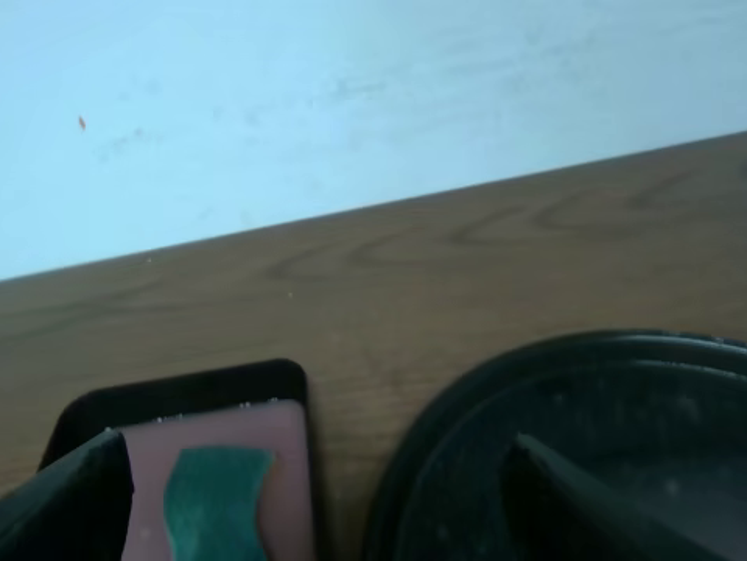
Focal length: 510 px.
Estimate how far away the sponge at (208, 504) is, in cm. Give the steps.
Physical size ≈ 5.8 cm
Endpoints: (164, 504), (256, 504)
Size in pixels = 256 - 164 = 92 px
Distance from the camera = focal length · physical size / size in pixels = 510 · 5.8 / 92 = 32.2 cm
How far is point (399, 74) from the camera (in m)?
0.524
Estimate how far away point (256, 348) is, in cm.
45.4
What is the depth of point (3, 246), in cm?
59.2
